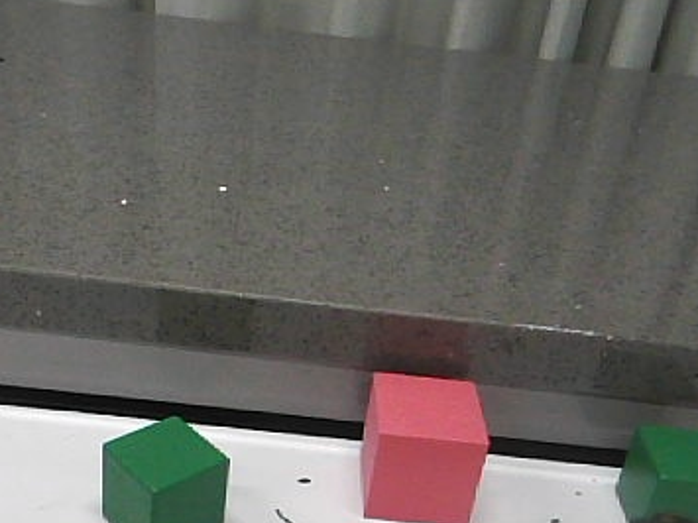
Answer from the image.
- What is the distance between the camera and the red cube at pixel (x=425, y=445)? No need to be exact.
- The red cube at pixel (x=425, y=445) is at a depth of 509 mm.
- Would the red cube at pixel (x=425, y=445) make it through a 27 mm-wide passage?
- No.
